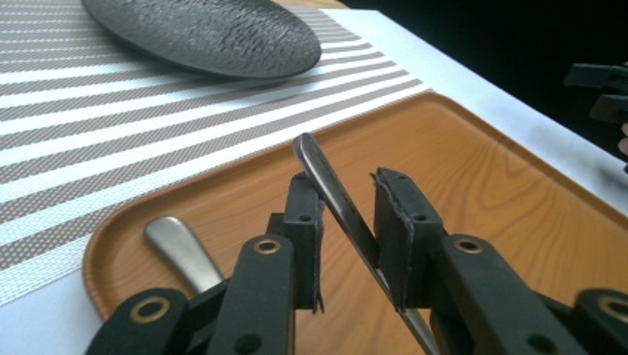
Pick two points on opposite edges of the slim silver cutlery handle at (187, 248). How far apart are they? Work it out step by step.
True size ≈ 1.5 cm
Edges: (172, 263), (198, 239)
Apparent size = √((198 - 172)² + (263 - 239)²) = 35 px
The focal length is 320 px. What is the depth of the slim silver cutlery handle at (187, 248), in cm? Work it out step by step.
Distance = focal length · true size / apparent size = 320 · 1.5 / 35 = 13.7 cm
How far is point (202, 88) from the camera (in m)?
0.25
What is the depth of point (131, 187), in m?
0.17
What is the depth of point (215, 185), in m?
0.18
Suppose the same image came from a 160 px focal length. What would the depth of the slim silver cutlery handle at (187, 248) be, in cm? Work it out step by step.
Distance = focal length · true size / apparent size = 160 · 1.5 / 35 = 6.9 cm
